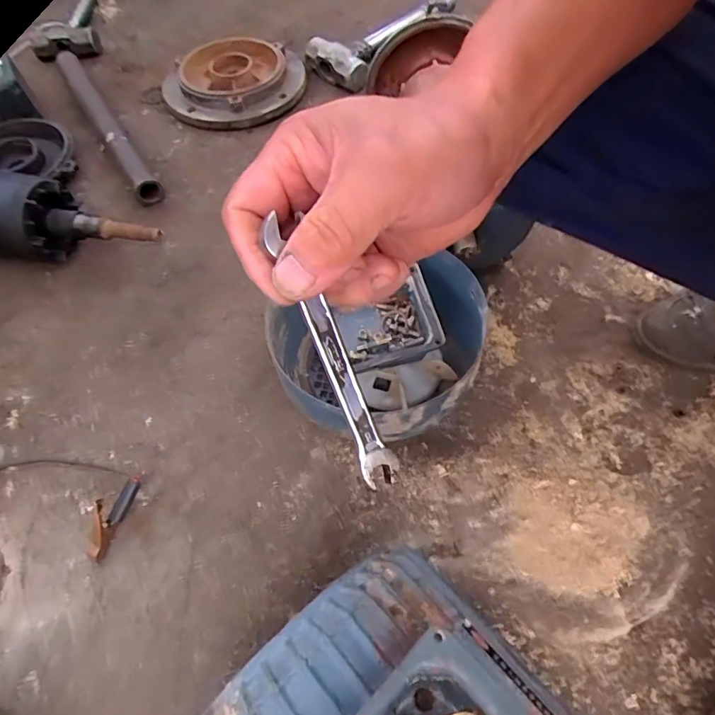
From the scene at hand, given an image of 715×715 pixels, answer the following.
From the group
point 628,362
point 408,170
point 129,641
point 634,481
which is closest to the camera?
point 408,170

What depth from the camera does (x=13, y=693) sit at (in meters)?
0.422

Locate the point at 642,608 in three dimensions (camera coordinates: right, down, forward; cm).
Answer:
(24.8, 21.9, 43.7)

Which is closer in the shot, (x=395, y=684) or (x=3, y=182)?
(x=395, y=684)

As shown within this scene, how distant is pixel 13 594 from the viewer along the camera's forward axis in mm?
468

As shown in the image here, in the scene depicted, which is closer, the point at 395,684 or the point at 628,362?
the point at 395,684

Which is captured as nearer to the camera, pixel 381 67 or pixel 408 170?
pixel 408 170

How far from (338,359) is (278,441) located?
355 millimetres

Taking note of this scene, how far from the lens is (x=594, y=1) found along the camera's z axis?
23.8 centimetres

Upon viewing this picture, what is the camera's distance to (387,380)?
0.549 metres

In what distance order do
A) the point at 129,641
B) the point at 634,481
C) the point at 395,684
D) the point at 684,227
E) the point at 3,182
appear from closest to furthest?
the point at 395,684 < the point at 684,227 < the point at 129,641 < the point at 634,481 < the point at 3,182

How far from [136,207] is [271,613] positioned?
0.600 m

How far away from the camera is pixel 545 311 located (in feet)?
1.979

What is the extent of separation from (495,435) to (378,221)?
393mm

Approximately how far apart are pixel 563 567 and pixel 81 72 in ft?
3.507

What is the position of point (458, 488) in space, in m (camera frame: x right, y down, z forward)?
(0.101, 0.131, 0.501)

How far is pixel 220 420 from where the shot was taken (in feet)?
1.765

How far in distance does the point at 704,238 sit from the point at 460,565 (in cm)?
34.4

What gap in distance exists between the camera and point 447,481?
1.653 feet

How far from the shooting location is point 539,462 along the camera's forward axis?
0.508 meters

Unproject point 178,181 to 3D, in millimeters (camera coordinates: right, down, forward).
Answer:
(-268, -264, 751)

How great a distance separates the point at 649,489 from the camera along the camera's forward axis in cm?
49.1

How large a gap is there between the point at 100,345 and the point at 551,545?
548 millimetres
